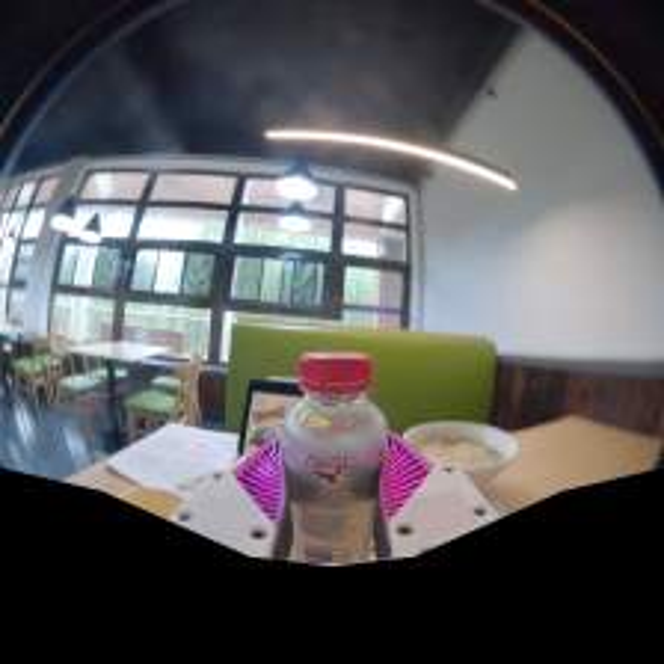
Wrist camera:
Give the pixel coordinates of the white bowl.
Answer: 460,446
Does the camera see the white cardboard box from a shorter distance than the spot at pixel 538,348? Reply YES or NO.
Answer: I can't find the white cardboard box in this picture.
Camera distance of the spot at pixel 540,330?
Answer: Depth: 1.1m.
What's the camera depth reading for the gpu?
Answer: I don't see the gpu anywhere in the frame.
Guess how far the spot at pixel 291,259 is from the lens.
Answer: Maybe 2.9m.
